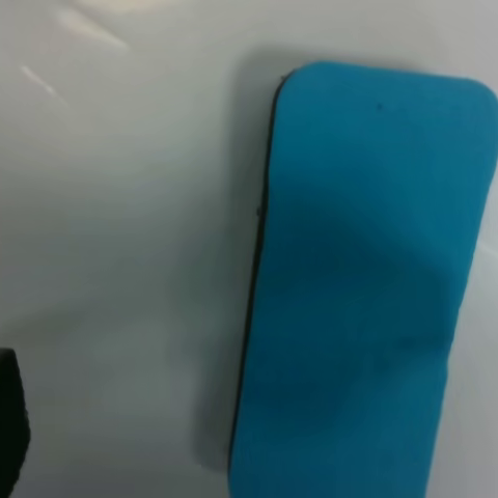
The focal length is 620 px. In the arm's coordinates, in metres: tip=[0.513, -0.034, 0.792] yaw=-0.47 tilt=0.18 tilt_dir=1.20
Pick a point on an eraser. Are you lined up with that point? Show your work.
Eraser: pixel (371, 281)
Spot straight below the gripper: (286, 363)
Error right in the picture ≈ 0.020 m
Error up in the picture ≈ 0.019 m
Picture right, in the arm's axes = (cos(yaw), sin(yaw)) = (cos(-0.47), sin(-0.47)) = (0.892, -0.453)
Picture up, in the arm's axes = (-sin(yaw), cos(yaw)) = (0.453, 0.892)
Move = error right × picture right + error up × picture up = 0.020 × (0.892, -0.453) + 0.019 × (0.453, 0.892) = (0.026, 0.008) m
New position = tip + move = (0.513, -0.034) + (0.026, 0.008) = (0.539, -0.026) m
Length of the move = √(0.026² + 0.008²) = 0.027 m
Lined up (within 0.02 m)? 0.027 ≥ 0.02, so no
